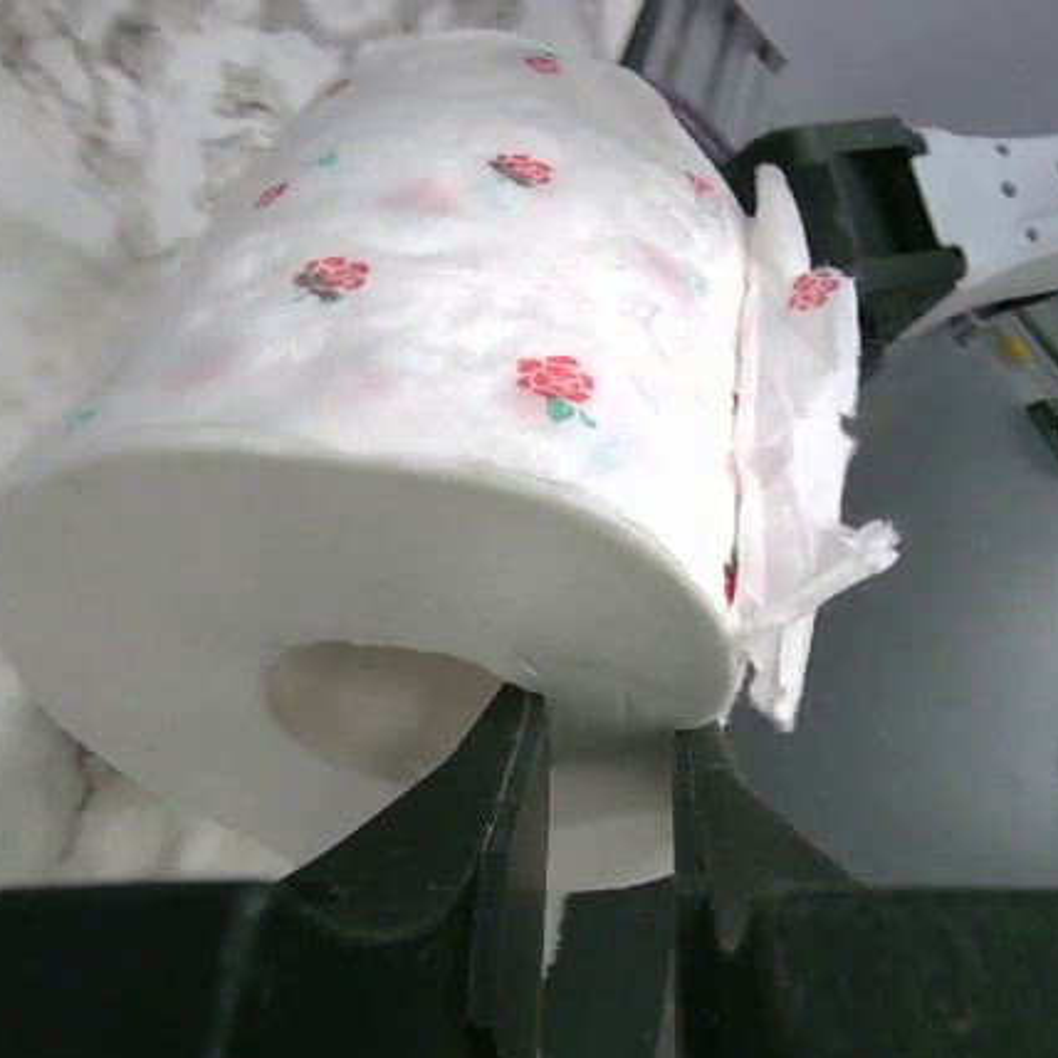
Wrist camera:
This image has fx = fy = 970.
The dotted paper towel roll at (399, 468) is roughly 9.4 centimetres across.
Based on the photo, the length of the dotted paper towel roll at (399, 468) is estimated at 14.2 centimetres.
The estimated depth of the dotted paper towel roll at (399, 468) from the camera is 10.2 centimetres.
